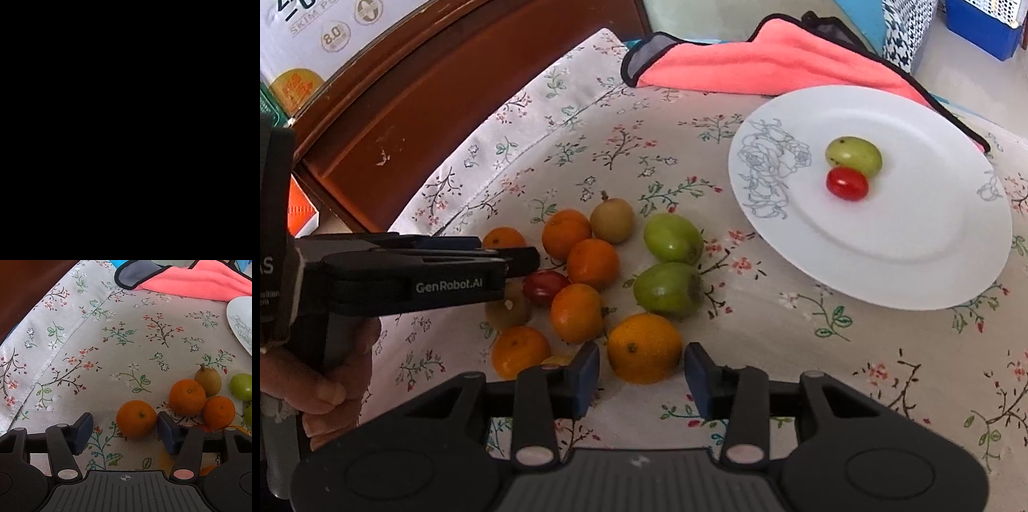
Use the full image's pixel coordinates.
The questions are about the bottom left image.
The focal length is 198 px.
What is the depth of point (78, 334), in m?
0.234
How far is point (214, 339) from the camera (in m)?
0.234
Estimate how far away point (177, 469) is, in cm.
6.4
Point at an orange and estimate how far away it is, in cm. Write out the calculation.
Location: (137, 419)
Opposite edges: (117, 427), (155, 411)
Size in pixels = √((155 - 117)² + (427 - 411)²) = 41 px
Physical size ≈ 3.1 cm
Distance = focal length · physical size / size in pixels = 198 · 3.1 / 41 = 15.0 cm
